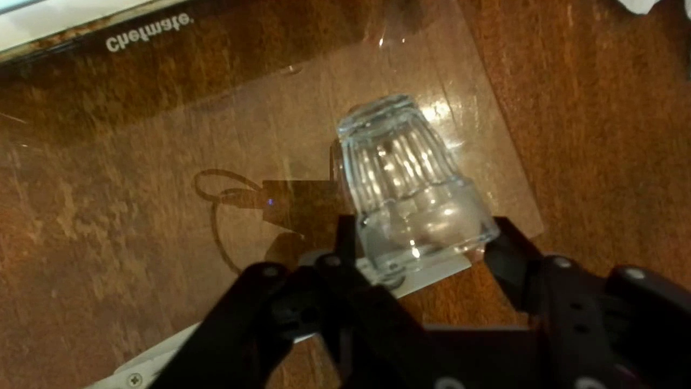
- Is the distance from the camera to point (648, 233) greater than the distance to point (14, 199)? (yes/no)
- yes
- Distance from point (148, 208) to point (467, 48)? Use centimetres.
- 19.0cm
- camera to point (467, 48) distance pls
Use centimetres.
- 21.8cm
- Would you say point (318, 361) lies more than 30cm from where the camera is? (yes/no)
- no
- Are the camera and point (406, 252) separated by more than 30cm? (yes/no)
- no
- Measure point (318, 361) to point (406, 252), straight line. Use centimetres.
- 10.4cm
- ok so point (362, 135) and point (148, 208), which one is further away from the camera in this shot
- point (148, 208)
